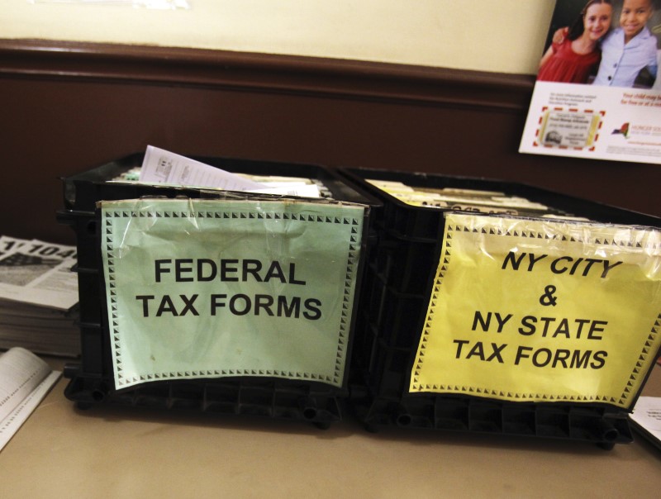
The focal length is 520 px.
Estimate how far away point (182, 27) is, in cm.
82.8
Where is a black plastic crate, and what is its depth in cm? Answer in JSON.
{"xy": [202, 389], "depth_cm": 60.2}
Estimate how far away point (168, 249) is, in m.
0.537
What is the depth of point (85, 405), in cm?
60.1
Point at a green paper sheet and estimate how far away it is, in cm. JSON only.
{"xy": [230, 288], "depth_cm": 55.7}
